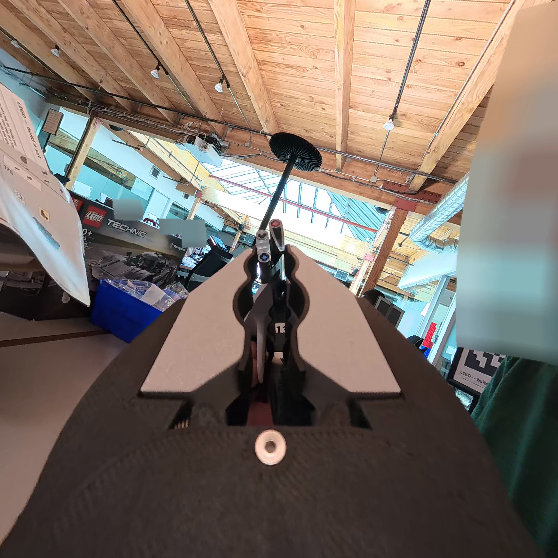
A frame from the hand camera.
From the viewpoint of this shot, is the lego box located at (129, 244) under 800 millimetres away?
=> Yes.
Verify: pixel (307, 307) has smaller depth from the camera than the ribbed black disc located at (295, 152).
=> Yes.
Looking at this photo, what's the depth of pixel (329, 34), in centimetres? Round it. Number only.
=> 246
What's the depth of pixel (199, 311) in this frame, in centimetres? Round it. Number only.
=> 9
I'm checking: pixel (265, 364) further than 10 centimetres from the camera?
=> Yes.
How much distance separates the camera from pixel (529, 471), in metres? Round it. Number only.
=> 0.22
